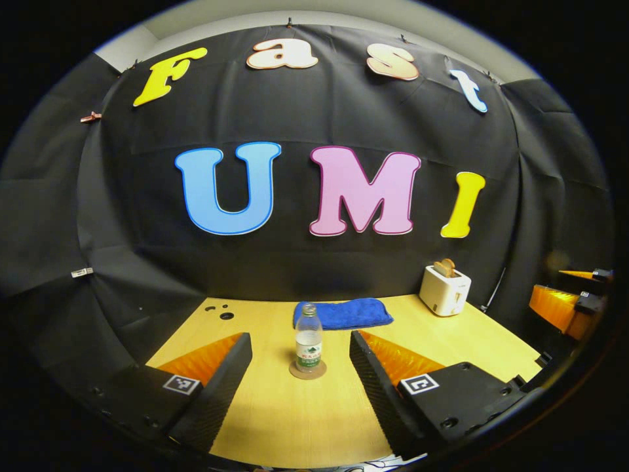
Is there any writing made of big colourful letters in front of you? Yes, big colourful letters are hung on the black backdrop.
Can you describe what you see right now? I see a light wooden table with a bottle, a blue cloth and a white toaster on it, my gripper's fingers reaching in from the sides, and a black backdrop with colourful letters behind.
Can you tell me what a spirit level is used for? Checking whether a surface is level or plumb.
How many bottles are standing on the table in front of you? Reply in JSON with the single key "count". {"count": 1}
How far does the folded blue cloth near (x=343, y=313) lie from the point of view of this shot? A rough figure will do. 30 inches.
